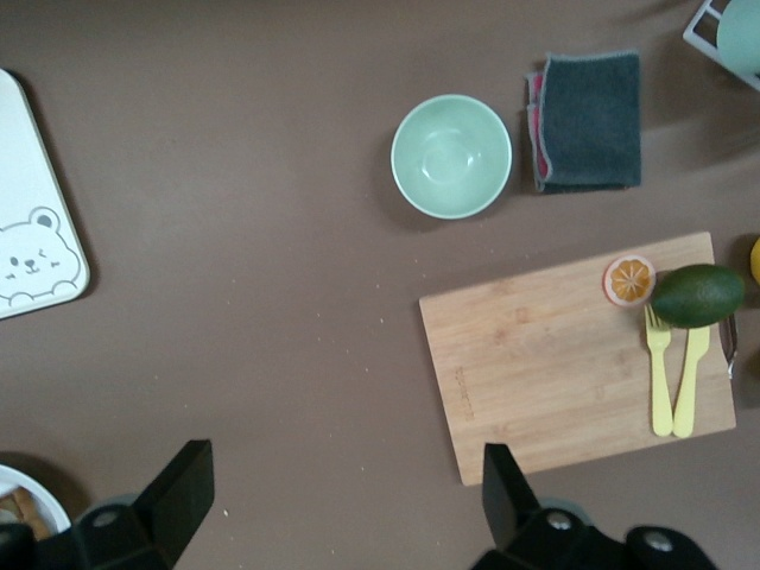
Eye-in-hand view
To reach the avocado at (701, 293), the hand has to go right.
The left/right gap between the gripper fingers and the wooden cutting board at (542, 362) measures 19.8 centimetres right.
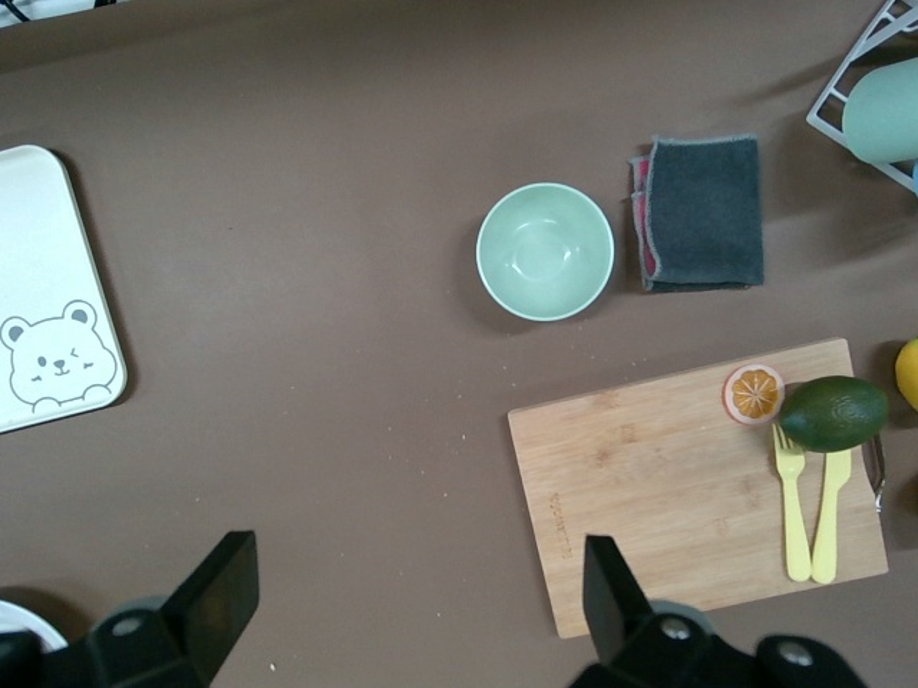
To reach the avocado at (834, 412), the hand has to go right.
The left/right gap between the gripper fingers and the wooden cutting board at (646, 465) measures 19.3 centimetres right.
